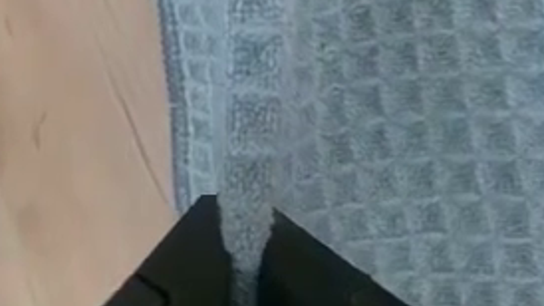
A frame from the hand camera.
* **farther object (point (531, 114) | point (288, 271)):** point (531, 114)
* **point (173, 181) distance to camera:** 172 millimeters
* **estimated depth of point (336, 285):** 76 millimeters
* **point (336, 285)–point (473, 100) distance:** 63 millimeters
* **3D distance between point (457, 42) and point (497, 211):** 33 millimeters
